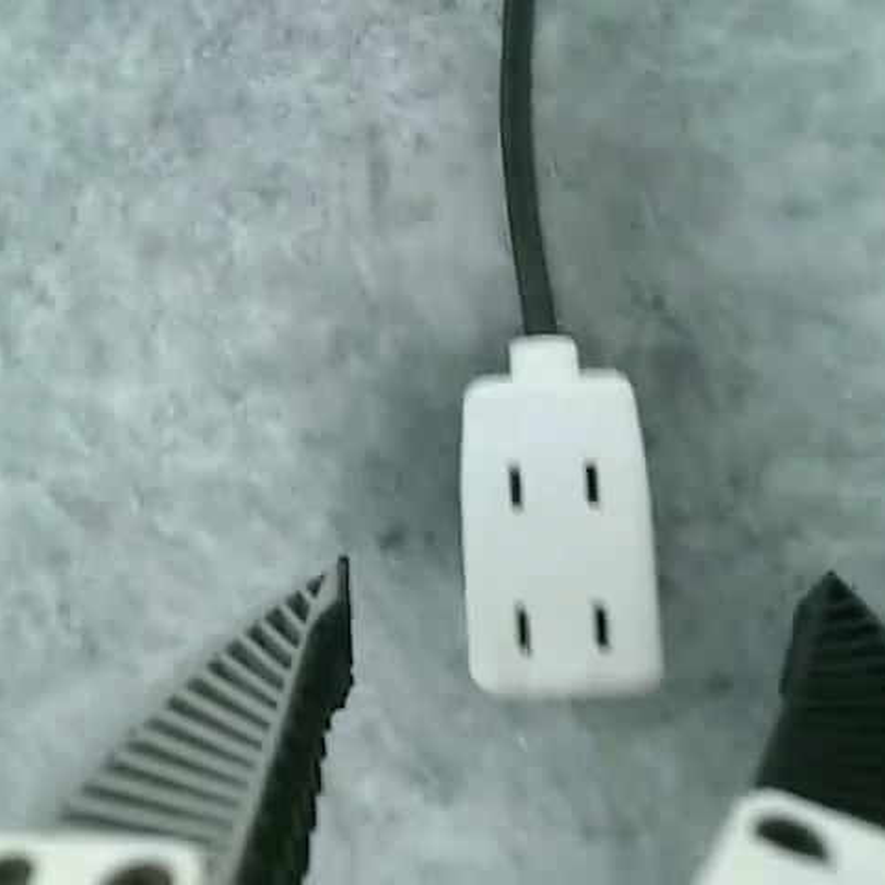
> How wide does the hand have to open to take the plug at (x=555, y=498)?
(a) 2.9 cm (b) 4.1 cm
a
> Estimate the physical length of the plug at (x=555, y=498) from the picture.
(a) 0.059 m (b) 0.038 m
a
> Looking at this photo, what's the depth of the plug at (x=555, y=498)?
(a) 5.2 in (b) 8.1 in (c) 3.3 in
a
